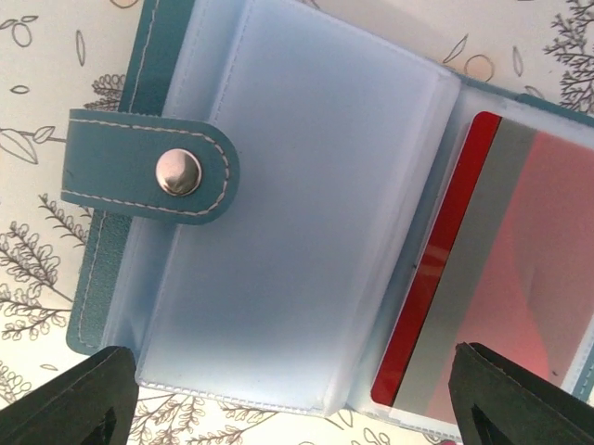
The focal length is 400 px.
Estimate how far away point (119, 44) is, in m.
0.103
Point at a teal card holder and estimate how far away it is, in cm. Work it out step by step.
Location: (248, 273)
Edges: (276, 410), (413, 55)
Apparent size = sqrt((413 - 276)^2 + (410 - 55)^2) = 381 px
Actual size ≈ 9.4 cm
Distance from the camera = focal length * actual size / apparent size = 400 * 9.4 / 381 = 9.9 cm
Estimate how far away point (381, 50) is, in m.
0.090
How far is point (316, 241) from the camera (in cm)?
9.5
